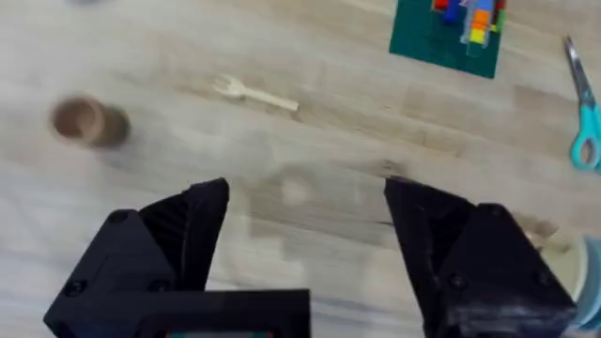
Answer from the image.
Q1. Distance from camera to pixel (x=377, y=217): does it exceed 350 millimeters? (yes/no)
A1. Yes.

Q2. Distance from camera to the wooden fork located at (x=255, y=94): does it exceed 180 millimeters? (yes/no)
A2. Yes.

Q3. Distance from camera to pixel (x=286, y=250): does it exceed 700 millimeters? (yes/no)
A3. No.

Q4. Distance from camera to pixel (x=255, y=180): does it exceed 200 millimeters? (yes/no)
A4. Yes.

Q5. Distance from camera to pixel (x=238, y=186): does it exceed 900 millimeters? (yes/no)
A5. No.

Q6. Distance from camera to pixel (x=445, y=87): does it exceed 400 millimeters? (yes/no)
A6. Yes.

